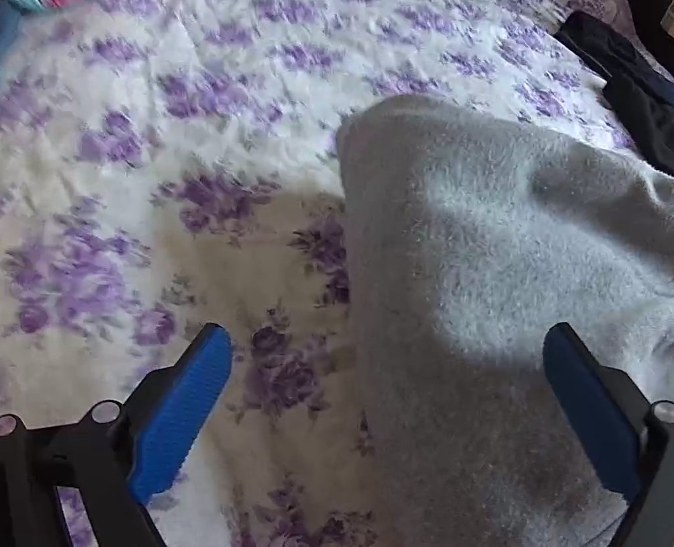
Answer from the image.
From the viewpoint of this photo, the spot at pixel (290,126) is 25.0 cm away.
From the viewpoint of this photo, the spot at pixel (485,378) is 11.0 cm away.
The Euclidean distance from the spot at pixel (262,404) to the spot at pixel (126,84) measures 21.8 cm.
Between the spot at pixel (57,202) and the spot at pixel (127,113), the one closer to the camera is the spot at pixel (57,202).
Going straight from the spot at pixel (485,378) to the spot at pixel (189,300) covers 13.2 cm.
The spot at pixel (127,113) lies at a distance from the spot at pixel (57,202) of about 7.8 cm.
